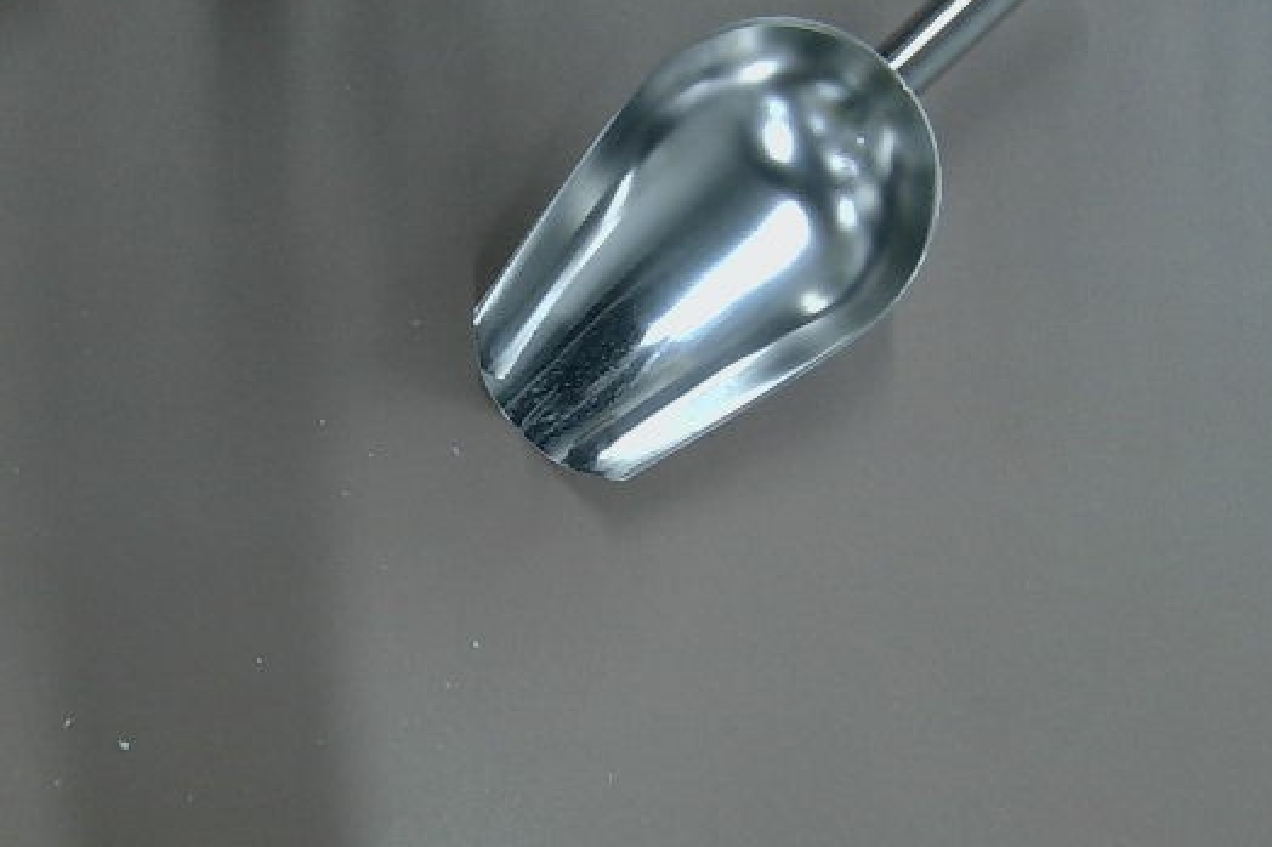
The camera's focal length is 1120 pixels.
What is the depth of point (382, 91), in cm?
35.9
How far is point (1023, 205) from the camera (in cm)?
36.4
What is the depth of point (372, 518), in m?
0.363
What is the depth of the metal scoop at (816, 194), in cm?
32.7
